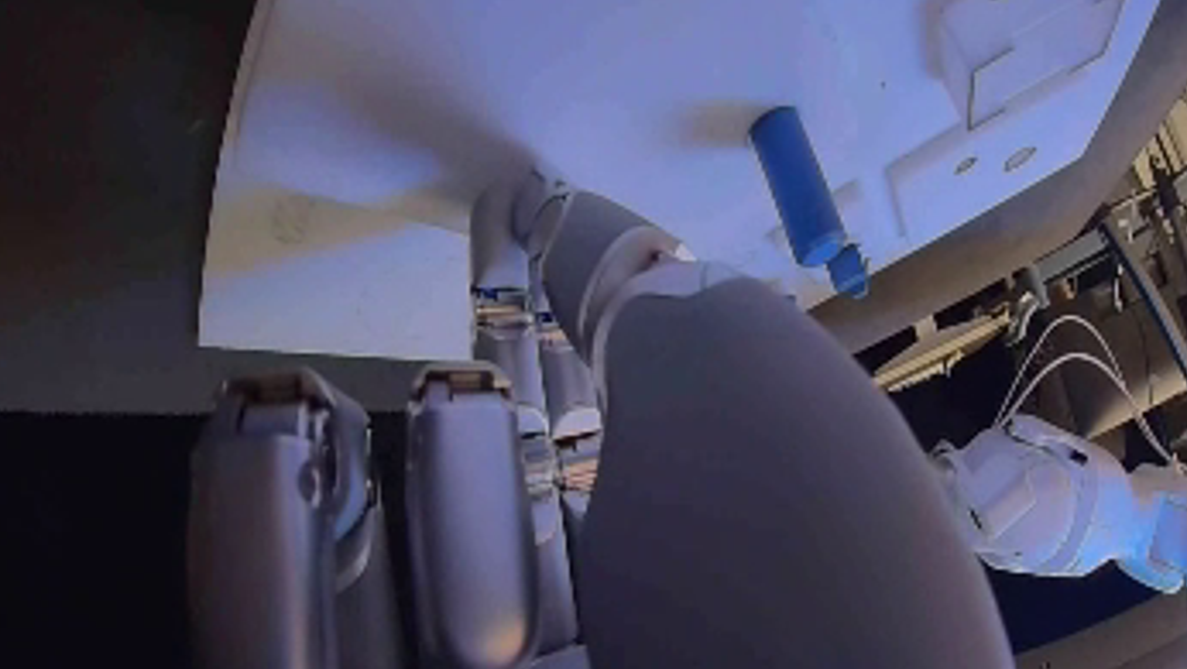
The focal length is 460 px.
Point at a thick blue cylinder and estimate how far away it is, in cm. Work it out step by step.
Location: (811, 221)
Opposite edges: (771, 110), (826, 261)
Size in the image = √((826 − 771)² + (261 − 110)²) = 161 px
Physical size ≈ 4.2 cm
Distance from the camera = focal length × physical size ÷ size in the image = 460 × 4.2 ÷ 161 = 12.0 cm
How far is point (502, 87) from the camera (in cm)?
10.6
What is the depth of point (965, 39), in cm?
11.7
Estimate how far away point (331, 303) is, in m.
0.166
